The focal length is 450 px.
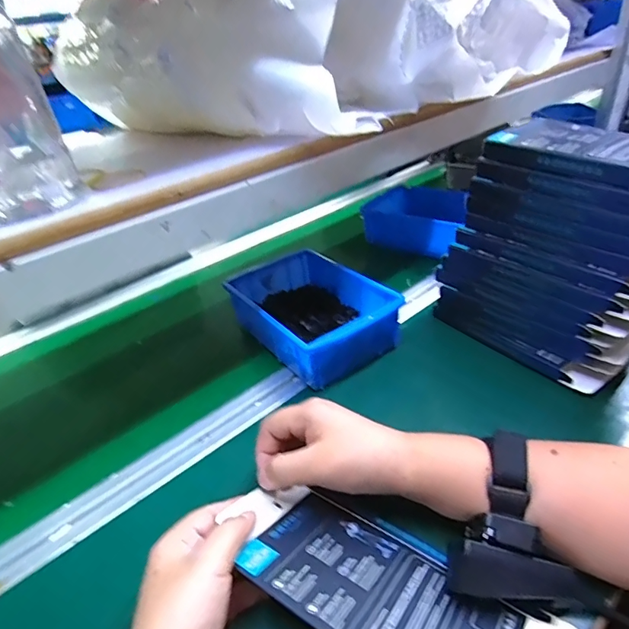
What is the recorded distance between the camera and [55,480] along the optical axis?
421mm

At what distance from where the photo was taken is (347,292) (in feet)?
1.86

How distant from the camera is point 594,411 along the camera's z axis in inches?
16.49

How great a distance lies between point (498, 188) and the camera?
0.44 metres

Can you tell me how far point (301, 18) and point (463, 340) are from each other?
372 millimetres

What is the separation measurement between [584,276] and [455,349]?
16.2cm

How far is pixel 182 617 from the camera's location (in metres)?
0.23

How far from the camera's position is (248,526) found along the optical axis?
0.29 m

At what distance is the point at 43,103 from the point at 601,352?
1.643 ft

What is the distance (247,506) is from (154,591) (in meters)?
0.09

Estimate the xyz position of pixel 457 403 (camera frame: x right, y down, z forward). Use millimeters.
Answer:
(156, 97, 487)

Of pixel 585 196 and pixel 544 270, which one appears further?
pixel 544 270

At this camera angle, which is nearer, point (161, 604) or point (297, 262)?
point (161, 604)

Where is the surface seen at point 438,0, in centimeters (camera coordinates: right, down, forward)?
(11.1, -28.1, 39.9)

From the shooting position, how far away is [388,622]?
0.26 metres

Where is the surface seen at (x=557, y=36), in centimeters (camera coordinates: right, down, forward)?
(29.1, -33.2, 53.3)

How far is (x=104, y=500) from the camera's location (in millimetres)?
392

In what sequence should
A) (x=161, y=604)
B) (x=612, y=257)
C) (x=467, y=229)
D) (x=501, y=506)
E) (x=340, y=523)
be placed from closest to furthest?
(x=161, y=604)
(x=501, y=506)
(x=340, y=523)
(x=612, y=257)
(x=467, y=229)

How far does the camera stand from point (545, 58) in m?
0.58

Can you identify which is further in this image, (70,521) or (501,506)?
(70,521)

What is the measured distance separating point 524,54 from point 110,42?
0.49 metres

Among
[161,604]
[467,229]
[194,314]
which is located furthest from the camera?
[194,314]

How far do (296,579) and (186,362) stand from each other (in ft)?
1.70
